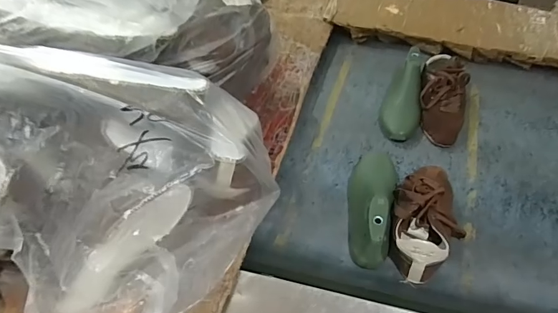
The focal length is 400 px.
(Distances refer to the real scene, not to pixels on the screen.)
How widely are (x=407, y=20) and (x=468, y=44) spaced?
16.8 centimetres

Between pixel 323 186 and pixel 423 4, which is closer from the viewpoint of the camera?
pixel 323 186

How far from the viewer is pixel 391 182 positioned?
0.683 m

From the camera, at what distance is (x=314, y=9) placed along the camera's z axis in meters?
1.087

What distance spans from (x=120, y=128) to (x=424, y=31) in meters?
0.763

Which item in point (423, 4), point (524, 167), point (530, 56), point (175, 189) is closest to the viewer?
point (175, 189)

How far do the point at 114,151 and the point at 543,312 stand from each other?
659mm

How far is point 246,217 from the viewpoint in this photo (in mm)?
580

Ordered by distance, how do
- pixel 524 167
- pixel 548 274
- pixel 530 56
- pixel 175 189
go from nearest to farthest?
pixel 175 189 → pixel 548 274 → pixel 524 167 → pixel 530 56

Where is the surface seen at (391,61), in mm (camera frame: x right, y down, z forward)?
(285, -237, 992)

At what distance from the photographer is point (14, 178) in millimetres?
502

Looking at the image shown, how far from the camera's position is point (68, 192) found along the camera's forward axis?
21.56 inches

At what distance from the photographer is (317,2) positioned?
110.9cm

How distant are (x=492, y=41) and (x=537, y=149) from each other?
1.021ft

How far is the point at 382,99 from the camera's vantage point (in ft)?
2.904

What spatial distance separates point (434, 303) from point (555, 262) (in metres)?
0.224

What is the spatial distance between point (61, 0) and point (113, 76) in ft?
0.456

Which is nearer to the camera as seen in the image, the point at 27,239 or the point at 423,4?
the point at 27,239

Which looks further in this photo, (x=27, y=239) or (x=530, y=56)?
(x=530, y=56)

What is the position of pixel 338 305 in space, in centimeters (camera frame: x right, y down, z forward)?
(9.0, 22.1, 56.2)

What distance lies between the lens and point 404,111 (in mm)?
814

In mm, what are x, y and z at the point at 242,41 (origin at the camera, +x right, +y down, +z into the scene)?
(-59, -201, 745)

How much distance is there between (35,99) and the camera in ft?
1.686
